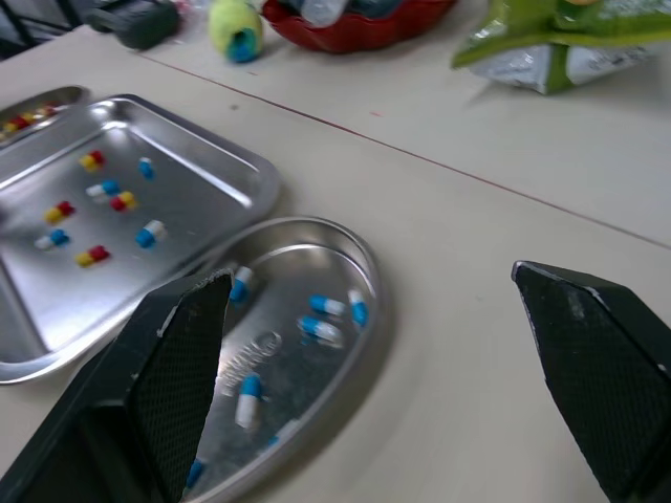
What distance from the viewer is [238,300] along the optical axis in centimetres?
24.2

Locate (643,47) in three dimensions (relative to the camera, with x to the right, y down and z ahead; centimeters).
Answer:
(19.7, -13.0, 25.6)

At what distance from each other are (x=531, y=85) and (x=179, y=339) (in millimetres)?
339

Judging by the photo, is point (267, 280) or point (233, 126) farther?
point (233, 126)

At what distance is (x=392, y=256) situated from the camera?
9.38 inches

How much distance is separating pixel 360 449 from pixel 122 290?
0.19 m

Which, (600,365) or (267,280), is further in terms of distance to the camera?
(267,280)

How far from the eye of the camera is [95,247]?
294 mm

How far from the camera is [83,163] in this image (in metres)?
0.39

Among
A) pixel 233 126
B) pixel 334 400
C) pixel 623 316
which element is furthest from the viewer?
pixel 233 126

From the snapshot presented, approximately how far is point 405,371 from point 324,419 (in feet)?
0.14

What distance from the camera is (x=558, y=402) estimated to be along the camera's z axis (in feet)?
0.27

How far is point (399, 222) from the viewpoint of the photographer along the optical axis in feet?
0.84

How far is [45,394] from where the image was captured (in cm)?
21.7

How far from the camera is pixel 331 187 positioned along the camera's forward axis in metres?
0.29

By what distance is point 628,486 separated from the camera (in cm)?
6.4

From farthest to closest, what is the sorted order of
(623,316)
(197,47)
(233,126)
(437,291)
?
(197,47) > (233,126) > (437,291) > (623,316)

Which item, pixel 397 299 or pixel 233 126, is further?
pixel 233 126

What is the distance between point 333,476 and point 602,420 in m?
0.12

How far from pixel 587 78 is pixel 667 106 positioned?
0.186 feet

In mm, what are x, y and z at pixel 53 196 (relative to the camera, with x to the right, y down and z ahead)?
(-253, -50, 365)

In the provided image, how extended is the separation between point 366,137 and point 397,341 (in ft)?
0.62

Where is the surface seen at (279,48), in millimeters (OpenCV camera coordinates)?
(-67, -246, 491)
